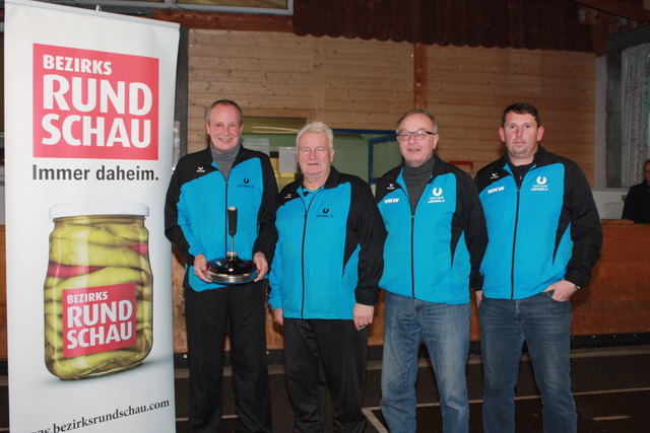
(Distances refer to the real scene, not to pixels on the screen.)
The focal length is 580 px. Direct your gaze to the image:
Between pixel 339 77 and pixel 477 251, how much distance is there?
4.93m

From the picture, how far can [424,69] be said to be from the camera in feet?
24.2

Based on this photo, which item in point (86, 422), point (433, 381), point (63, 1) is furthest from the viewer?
point (63, 1)

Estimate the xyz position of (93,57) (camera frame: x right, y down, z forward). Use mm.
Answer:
(-1008, -695, 2514)

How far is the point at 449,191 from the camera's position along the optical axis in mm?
2570

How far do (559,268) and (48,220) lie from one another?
2233 mm

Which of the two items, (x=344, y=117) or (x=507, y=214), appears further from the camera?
(x=344, y=117)

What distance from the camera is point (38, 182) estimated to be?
241 cm

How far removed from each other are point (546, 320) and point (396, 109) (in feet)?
16.7

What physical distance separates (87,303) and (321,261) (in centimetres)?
104

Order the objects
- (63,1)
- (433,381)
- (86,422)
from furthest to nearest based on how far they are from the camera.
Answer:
(63,1), (433,381), (86,422)

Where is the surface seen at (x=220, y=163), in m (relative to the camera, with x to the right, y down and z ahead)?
(-0.52, -0.26, 2.89)

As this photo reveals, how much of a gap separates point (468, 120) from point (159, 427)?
19.4 feet

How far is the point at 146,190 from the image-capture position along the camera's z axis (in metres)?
2.71

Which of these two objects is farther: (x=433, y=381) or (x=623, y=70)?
(x=623, y=70)

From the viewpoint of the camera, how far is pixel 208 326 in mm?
2875

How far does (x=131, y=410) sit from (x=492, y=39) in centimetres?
638

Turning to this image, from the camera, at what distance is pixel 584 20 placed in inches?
305

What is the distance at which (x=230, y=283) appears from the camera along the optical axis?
8.34 feet

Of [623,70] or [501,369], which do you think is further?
[623,70]

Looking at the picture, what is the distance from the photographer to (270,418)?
3014 millimetres

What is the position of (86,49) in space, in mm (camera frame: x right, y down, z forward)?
(-1032, -726, 2498)

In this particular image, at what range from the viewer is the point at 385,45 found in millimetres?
7242
